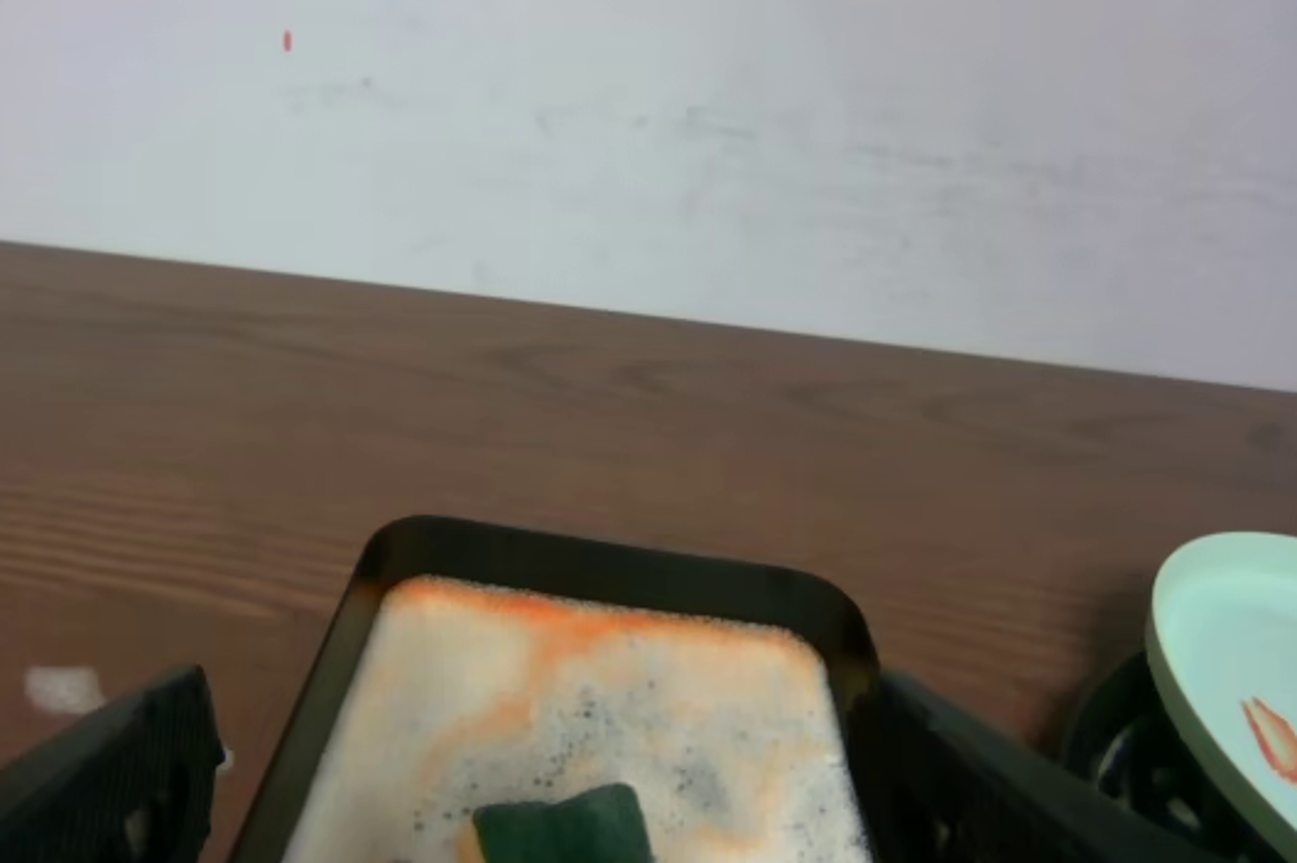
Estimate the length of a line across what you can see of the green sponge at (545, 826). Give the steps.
Physical size ≈ 4.7 cm
Endpoints: (474, 826), (643, 826)
Size in the image = 643 - 474 = 169 px
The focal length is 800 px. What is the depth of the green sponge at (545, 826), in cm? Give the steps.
Distance from the camera = focal length × physical size / size in the image = 800 × 4.7 / 169 = 22.2 cm
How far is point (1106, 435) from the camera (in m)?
0.522
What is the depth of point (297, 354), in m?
0.497
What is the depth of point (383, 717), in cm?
26.6
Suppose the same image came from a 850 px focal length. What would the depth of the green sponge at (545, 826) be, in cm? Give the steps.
Distance from the camera = focal length × physical size / size in the image = 850 × 4.7 / 169 = 23.6 cm
